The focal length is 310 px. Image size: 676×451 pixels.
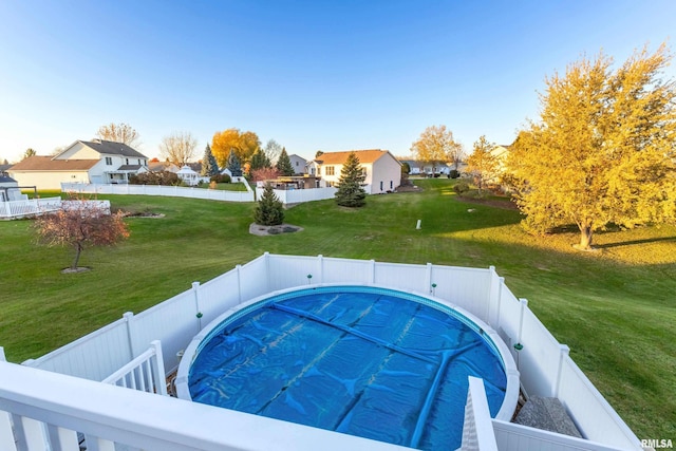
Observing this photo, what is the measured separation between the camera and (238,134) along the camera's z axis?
65062 mm

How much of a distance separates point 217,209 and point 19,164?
109 feet

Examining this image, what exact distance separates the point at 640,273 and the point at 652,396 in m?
12.7

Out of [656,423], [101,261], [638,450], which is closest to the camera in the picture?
[638,450]

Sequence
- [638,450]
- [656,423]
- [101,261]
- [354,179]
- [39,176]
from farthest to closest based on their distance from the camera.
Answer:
[39,176], [354,179], [101,261], [656,423], [638,450]

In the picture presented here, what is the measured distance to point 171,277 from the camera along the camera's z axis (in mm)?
10562

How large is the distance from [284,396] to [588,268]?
51.7ft

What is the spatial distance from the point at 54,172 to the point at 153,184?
12.0 meters

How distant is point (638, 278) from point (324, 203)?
70.3ft

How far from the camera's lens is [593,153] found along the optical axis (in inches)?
602

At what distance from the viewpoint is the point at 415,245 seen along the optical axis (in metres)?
17.4

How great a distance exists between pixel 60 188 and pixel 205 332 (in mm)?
42573

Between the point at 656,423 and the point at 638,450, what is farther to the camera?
the point at 656,423

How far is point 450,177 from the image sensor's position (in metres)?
54.7

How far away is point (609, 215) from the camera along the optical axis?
50.0 feet

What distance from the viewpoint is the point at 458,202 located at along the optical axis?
29641 millimetres

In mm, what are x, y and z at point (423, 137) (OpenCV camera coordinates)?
(16620, -17137, 60594)

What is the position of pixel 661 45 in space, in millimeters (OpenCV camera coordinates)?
(14719, -8164, 14094)

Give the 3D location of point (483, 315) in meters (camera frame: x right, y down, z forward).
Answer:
(3.92, 2.43, 8.38)

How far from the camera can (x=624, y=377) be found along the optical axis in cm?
533

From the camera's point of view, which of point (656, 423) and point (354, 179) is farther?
point (354, 179)

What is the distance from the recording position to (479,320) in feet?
22.5

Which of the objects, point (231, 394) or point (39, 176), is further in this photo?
point (39, 176)
